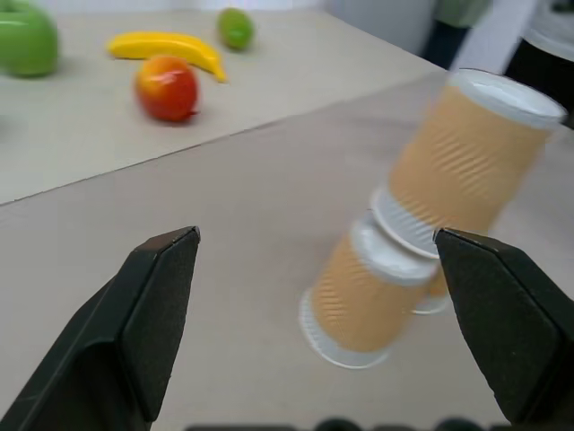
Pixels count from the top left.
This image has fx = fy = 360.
> How much distance separates the camera from point [549, 355] in inches?
2.4 inches
> Which is closer to the camera if you compare point [495, 391] and point [421, 195]?
point [495, 391]
> I need the actual distance from point [520, 116] to the top cup at [466, 157], not the on-screen one. Measure in inches.
1.0 inches
> How far apart are point [124, 170] and point [549, 355] in real space, point to point in inches?
12.9 inches
> How far is the top cup at [466, 157] from me, looking through this camera in inches?
6.3 inches
